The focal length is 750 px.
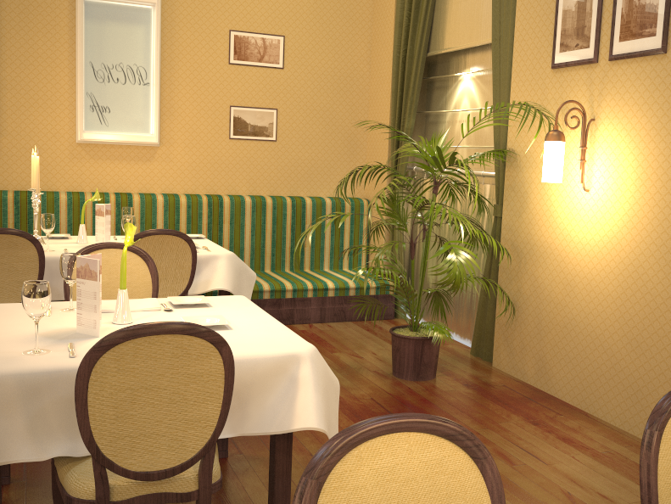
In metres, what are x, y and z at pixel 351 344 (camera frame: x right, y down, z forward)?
(0.12, 0.70, 5.71)

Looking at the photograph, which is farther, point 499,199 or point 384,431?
point 499,199

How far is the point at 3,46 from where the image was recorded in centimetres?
598

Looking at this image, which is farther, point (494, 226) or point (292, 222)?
point (292, 222)

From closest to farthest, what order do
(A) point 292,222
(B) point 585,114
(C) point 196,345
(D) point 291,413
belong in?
(C) point 196,345, (D) point 291,413, (B) point 585,114, (A) point 292,222

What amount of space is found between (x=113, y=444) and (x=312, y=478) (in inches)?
40.6

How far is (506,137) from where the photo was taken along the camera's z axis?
5.11m

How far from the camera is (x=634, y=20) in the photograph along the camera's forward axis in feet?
12.9

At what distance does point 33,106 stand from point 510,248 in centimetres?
393

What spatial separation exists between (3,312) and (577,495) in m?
2.50

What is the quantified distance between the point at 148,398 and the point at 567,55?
11.1 feet

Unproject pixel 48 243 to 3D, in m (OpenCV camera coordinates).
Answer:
(-1.91, -0.06, 5.09)

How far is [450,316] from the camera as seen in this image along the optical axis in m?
6.13

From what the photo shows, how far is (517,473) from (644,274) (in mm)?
1284

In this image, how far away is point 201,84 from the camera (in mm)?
6573

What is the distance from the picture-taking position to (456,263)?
4.59m

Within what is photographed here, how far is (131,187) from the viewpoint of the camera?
6.48 meters

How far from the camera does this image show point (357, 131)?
282 inches

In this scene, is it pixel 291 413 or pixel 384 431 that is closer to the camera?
pixel 384 431

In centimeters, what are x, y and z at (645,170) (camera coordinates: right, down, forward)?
(163, -43, 389)

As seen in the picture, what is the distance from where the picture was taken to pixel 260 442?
12.3ft

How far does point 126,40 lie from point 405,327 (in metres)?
3.44

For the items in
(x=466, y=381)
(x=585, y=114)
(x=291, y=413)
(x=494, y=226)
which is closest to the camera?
(x=291, y=413)
